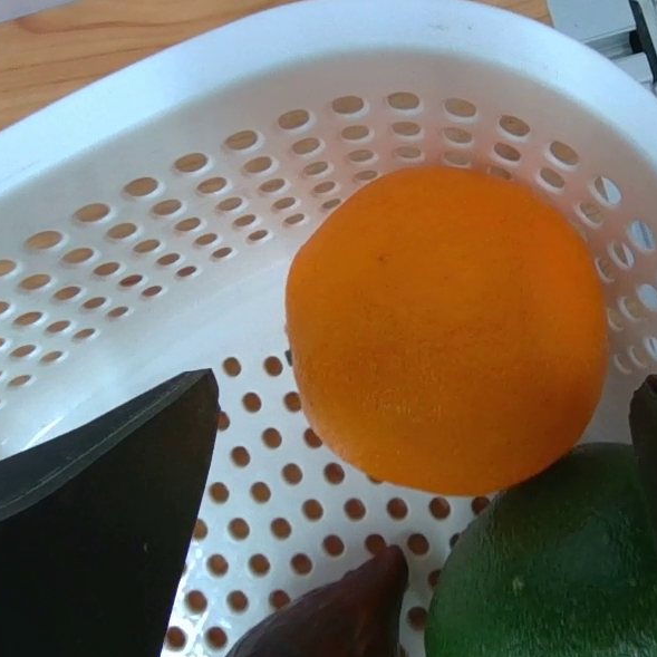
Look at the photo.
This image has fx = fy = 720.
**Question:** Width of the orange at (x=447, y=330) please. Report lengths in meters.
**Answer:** 0.066

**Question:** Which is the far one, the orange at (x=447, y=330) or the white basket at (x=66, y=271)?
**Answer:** white basket

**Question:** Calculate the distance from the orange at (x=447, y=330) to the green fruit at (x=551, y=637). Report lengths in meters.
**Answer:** 0.066

